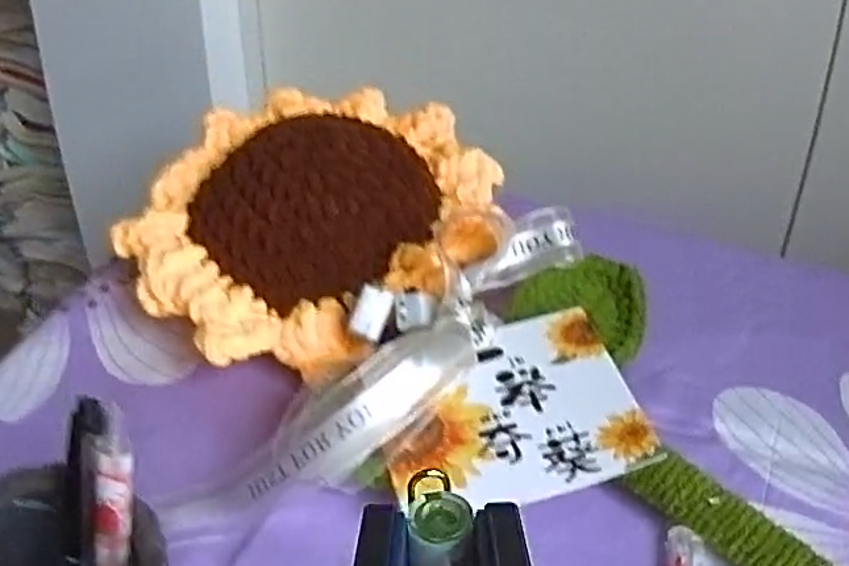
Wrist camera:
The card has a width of 9.7 centimetres.
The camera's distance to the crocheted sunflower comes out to 38.0 centimetres.
